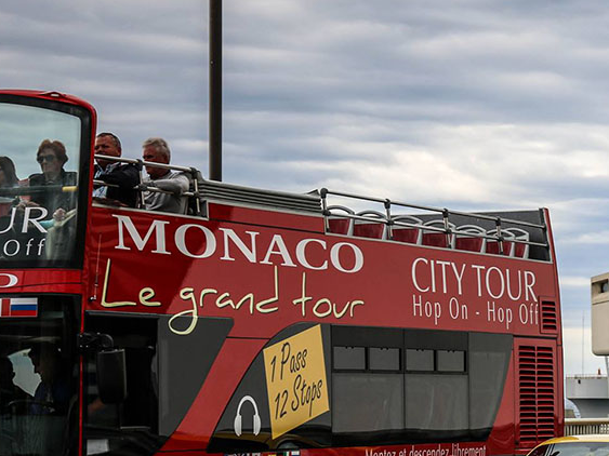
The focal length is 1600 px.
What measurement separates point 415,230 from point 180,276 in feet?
13.8

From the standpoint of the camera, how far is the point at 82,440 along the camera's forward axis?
11.7m

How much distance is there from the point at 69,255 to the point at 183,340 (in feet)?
5.14

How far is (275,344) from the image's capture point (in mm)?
14157

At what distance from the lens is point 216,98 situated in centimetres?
1819

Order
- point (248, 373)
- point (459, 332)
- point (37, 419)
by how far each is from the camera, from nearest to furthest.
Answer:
point (37, 419) → point (248, 373) → point (459, 332)

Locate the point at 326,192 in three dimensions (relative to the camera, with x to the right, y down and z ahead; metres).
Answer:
(0.21, -0.33, 15.21)

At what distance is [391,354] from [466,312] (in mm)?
1530

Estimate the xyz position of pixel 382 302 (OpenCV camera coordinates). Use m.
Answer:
(0.76, 0.72, 15.61)

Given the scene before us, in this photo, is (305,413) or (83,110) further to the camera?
(305,413)

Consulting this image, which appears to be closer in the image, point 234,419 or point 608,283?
point 234,419

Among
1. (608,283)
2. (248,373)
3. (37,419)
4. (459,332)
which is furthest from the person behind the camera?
(608,283)

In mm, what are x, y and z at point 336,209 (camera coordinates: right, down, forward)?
(313, -182, 15429)

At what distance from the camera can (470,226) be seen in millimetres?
17825

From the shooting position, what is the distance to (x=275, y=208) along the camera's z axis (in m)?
14.5

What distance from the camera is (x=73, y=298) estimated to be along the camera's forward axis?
11809mm

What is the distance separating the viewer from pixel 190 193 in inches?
527

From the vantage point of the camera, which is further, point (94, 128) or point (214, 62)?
point (214, 62)

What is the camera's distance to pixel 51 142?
475 inches

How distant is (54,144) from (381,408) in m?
4.87

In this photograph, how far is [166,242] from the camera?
12.9 m

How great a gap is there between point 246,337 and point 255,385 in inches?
16.5

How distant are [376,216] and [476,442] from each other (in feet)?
9.02
